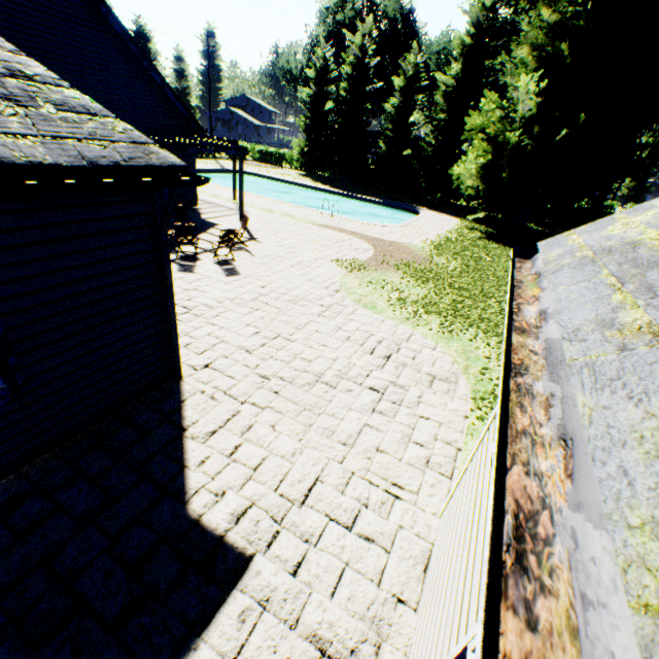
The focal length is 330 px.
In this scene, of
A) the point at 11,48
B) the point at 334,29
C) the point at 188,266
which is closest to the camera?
the point at 11,48

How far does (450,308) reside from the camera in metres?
10.3

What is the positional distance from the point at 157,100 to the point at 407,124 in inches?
1023

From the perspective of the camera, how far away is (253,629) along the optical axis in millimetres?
3104

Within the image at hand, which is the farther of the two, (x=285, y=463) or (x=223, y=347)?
(x=223, y=347)

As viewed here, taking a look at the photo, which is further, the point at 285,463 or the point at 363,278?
the point at 363,278

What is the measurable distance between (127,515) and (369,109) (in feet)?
131

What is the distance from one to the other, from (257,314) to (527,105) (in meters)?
21.1

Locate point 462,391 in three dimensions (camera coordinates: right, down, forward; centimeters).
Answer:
(274, 128, 677)

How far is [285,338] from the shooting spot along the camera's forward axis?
755cm

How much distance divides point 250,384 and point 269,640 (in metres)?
3.63

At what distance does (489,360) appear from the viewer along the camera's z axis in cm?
790

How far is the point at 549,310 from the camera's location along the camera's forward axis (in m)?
2.07

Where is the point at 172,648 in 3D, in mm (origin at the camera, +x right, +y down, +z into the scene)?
(-1391, 2822, 2918)

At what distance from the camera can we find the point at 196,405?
541cm

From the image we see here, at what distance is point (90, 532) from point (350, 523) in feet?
9.60

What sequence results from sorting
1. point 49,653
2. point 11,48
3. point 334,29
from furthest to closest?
point 334,29 → point 11,48 → point 49,653

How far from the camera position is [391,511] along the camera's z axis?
14.2 feet

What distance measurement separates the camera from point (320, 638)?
10.2 feet

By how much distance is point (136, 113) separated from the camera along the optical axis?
43.2 ft

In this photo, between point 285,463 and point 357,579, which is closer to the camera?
point 357,579

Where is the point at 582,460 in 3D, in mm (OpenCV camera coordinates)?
(768, 399, 1001)

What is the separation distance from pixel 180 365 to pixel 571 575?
19.4 feet
